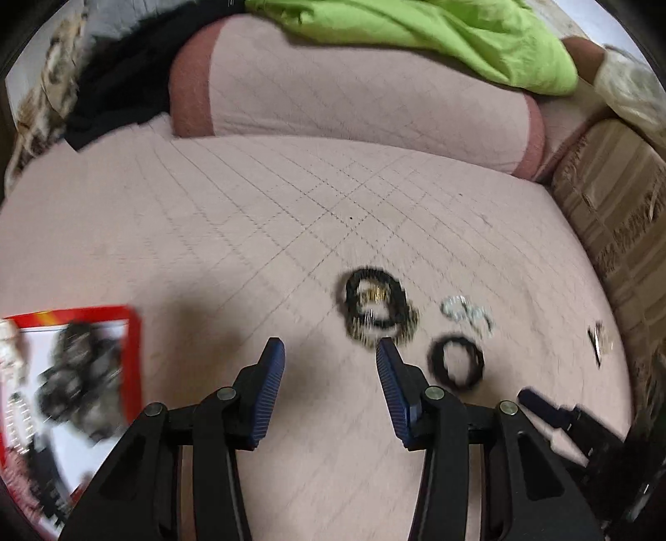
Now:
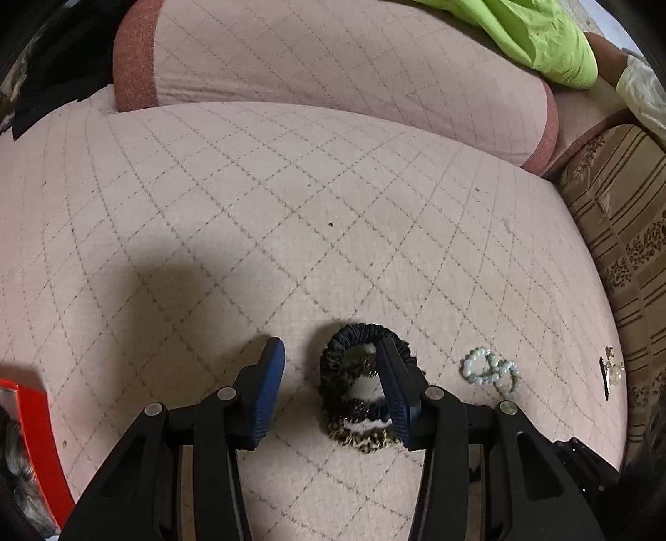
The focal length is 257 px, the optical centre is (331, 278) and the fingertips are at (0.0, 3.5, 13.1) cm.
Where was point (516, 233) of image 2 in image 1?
[494, 225]
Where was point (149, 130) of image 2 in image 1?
[216, 155]
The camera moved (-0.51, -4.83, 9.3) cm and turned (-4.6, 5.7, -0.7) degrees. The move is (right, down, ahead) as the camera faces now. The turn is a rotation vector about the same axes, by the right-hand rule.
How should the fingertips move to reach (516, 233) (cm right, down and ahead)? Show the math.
Match in image 1: (494, 225)
Lens distortion: too large to triangulate
Depth ≈ 23.2 cm
Right of the camera ≈ 21.0 cm
Down from the camera ≈ -5.1 cm
Offset = (right, down, depth) − fingertips = (21.0, -5.1, 23.2) − (0.0, 3.5, 13.1) = (21.0, -8.6, 10.1) cm
Would the fingertips close on that exact spot? no
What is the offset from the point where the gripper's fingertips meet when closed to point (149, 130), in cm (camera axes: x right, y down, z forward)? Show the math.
Match in image 1: (216, 155)
Lens distortion: too large to triangulate
Depth ≈ 17.7 cm
Right of the camera ≈ -18.4 cm
Down from the camera ≈ -15.0 cm
Offset = (right, down, depth) − fingertips = (-18.4, -15.0, 17.7) − (0.0, 3.5, 13.1) = (-18.4, -18.5, 4.6) cm
Would the fingertips close on that exact spot? no
